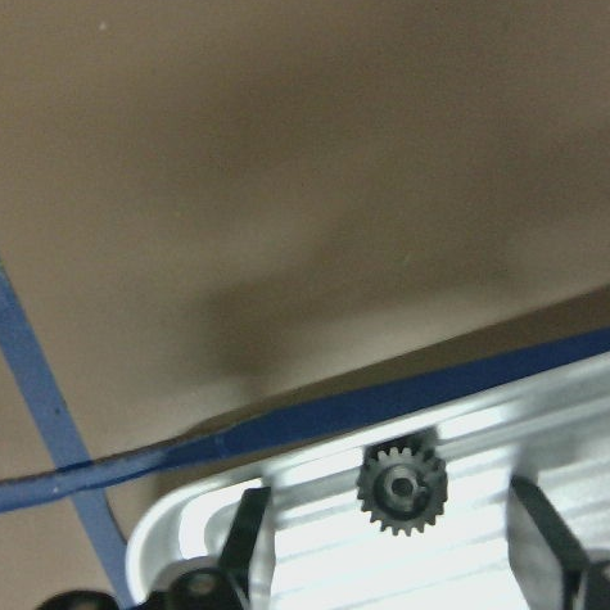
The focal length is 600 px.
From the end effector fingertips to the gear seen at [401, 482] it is 2 centimeters.
